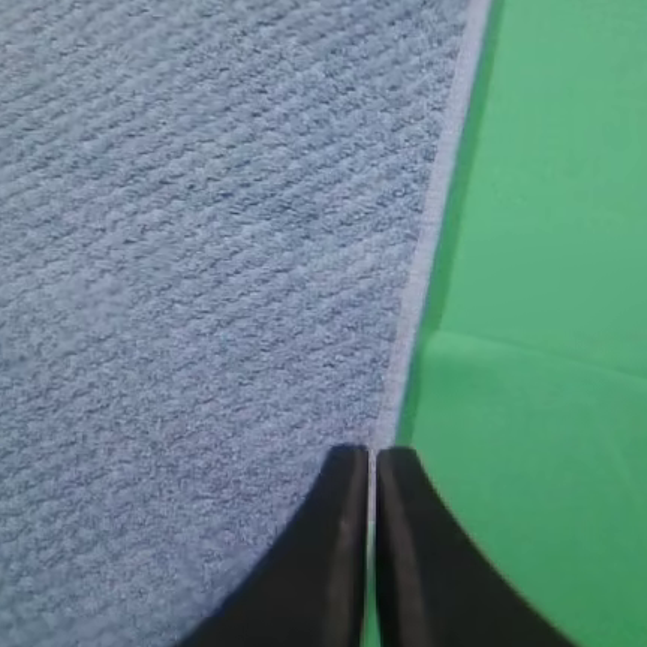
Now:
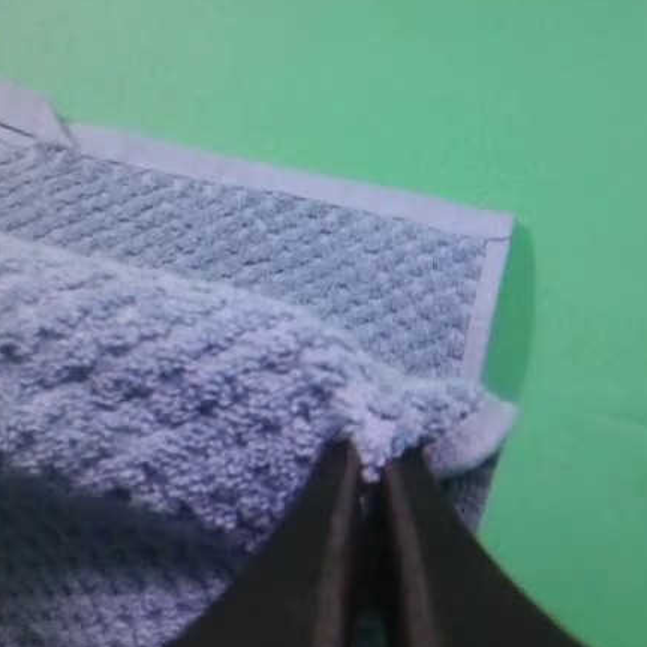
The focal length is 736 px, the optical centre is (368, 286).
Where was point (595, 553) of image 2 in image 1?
[610, 523]
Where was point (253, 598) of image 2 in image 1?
on the gripper
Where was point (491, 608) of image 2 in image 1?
on the gripper
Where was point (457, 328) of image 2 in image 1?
moved
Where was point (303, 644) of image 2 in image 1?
on the gripper
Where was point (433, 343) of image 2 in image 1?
moved
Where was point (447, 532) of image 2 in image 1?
on the gripper
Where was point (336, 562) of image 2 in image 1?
on the gripper
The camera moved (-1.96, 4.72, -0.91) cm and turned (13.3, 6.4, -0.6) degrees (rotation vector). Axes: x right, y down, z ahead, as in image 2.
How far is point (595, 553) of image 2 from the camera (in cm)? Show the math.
Same point in image 1: (610, 523)
Lens distortion: small
Without the rotation = (610, 523) rotated by (-13.3, -6.4, 0.6) degrees = (539, 722)
Parallax in y = 722 − 553 = 169 px
Pixels from centre = 722 − 286 = 436 px
Depth = (focal length × move down − pixels from centre × move ahead) ÷ parallax = (736 × 4.72 − 436 × (-0.91)) ÷ 169 = (3473.92 − (-396.76)) ÷ 169 = 3870.68 ÷ 169 = 22.9 cm
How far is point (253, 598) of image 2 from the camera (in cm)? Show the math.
Same point in image 1: it moves with the camera, so can't triangulate
Depth by eye ≈ 7.5 cm
